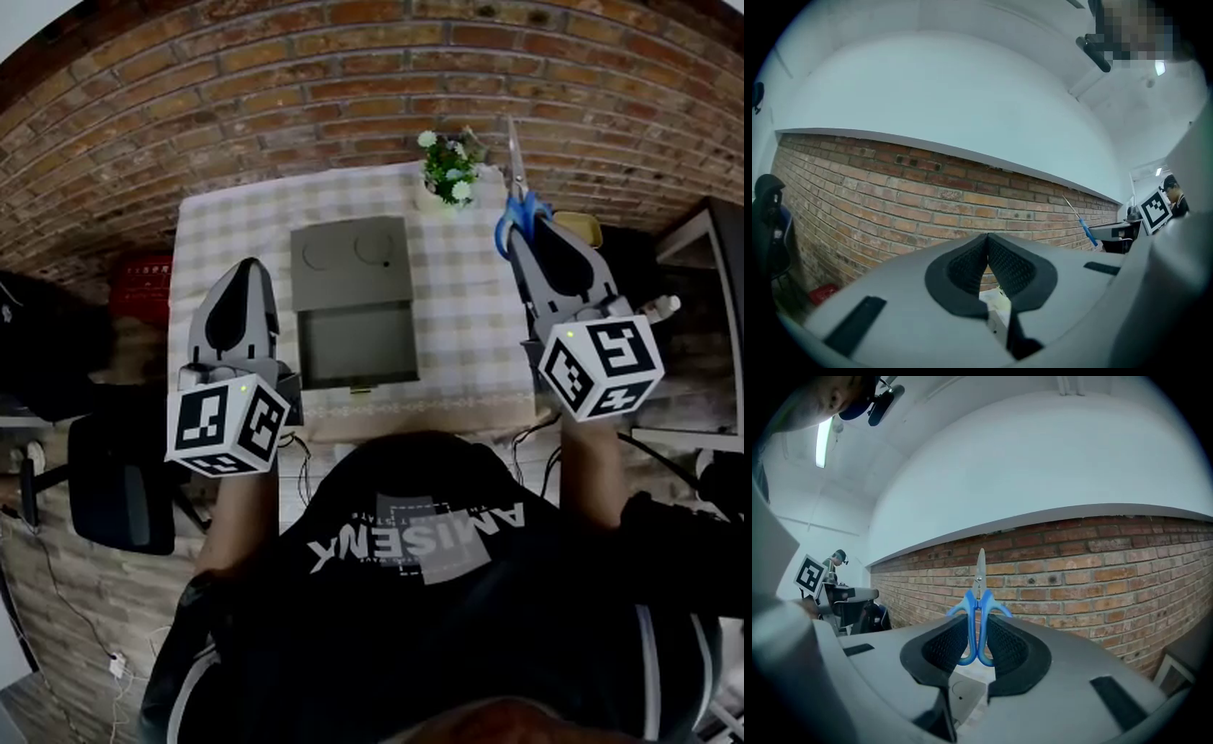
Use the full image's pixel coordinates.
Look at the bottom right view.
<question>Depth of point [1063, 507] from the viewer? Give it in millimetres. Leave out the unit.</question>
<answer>273</answer>
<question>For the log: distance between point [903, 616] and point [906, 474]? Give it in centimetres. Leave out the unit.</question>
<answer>163.8</answer>
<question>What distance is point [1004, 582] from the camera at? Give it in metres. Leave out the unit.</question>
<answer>0.477</answer>
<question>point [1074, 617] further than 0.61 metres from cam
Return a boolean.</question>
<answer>False</answer>
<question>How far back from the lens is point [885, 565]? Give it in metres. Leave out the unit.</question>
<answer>1.224</answer>
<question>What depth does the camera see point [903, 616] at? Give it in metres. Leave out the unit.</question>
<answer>0.866</answer>
